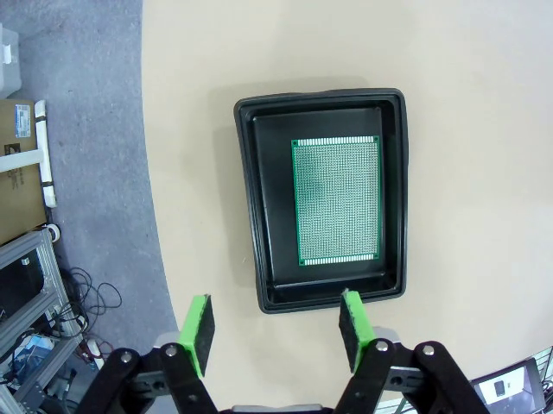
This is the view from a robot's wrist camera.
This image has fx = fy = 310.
Prompt: Tell me if the spot at pixel (314,368) is beyond 70 cm from the camera. Answer yes or no.
Response: no

Prompt: Tell me if the spot at pixel (304,344) is beyond 24 cm from the camera. Answer yes or no.
Response: yes

Prompt: Tell me if the spot at pixel (34,279) is beyond 250 cm from the camera. Answer yes or no.
Response: no

Prompt: Tell me if the spot at pixel (73,302) is beyond 200 cm from the camera. Answer yes or no.
Response: no

Prompt: Tell me if the spot at pixel (67,291) is beyond 83 cm from the camera. Answer yes or no.
Response: yes

Prompt: Tell me if the spot at pixel (68,53) is beyond 200 cm from the camera. Answer yes or no.
Response: no

